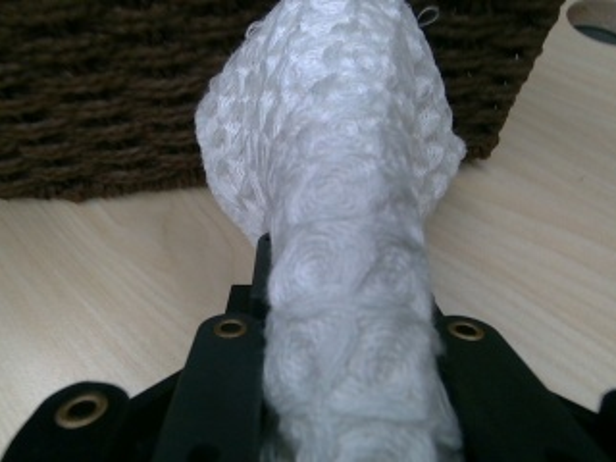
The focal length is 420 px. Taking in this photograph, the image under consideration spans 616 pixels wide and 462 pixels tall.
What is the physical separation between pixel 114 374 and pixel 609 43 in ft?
1.08

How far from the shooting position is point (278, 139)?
88mm

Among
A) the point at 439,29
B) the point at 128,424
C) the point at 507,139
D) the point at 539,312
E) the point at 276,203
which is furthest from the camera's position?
the point at 507,139

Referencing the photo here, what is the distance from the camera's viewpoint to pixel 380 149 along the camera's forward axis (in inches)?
3.11

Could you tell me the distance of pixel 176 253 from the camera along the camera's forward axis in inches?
6.73

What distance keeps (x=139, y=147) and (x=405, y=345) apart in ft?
0.45

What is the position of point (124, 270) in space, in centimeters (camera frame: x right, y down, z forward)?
(-7.5, 1.6, 16.6)

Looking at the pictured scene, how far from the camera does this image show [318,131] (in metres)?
0.08

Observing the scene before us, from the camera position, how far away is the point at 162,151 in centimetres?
16.5

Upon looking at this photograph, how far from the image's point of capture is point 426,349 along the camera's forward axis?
66 millimetres

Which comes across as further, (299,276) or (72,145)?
(72,145)

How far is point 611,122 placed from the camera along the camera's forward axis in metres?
0.22

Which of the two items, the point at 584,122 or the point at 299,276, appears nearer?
the point at 299,276

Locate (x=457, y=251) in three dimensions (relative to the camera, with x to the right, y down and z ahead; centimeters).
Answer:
(6.0, 0.8, 17.4)

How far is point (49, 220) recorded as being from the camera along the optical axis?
0.18 m

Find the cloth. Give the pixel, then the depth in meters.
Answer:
(347,289), 0.067 meters

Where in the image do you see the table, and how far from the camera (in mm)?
[611,22], 278 mm

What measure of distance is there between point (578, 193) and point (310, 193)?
0.17 meters

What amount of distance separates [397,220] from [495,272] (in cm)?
11.3
